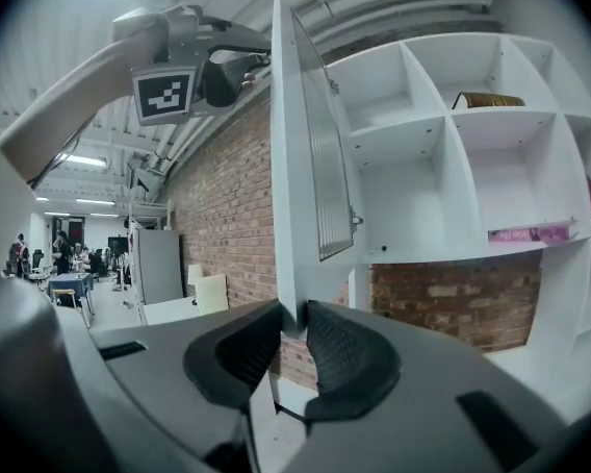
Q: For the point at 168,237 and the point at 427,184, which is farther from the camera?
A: The point at 168,237
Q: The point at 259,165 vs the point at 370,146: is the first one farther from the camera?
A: Yes
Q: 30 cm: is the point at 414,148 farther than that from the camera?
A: Yes
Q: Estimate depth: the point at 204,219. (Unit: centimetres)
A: 143.5 cm
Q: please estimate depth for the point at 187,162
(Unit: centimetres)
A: 181.8 cm
